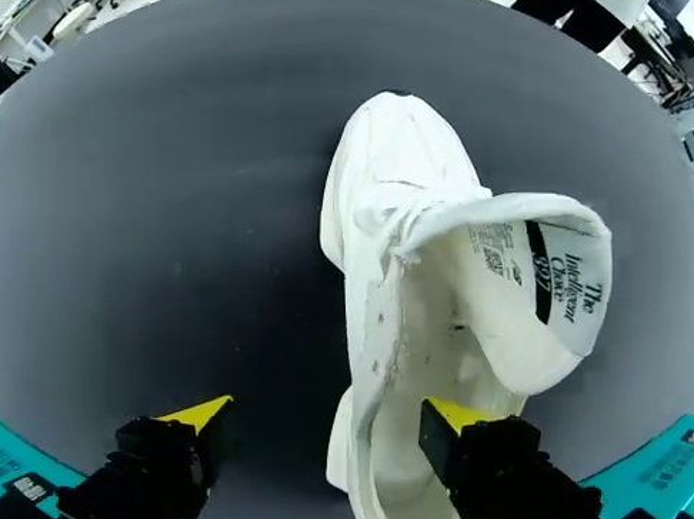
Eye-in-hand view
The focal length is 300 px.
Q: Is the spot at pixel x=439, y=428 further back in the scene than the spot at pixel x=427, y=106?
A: no
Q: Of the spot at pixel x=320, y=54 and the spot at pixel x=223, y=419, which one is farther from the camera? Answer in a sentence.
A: Out of the spot at pixel x=223, y=419 and the spot at pixel x=320, y=54, the one further from the camera is the spot at pixel x=320, y=54.
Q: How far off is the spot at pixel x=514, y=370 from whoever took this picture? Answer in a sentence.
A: The depth at the spot at pixel x=514, y=370 is 8.2 cm.
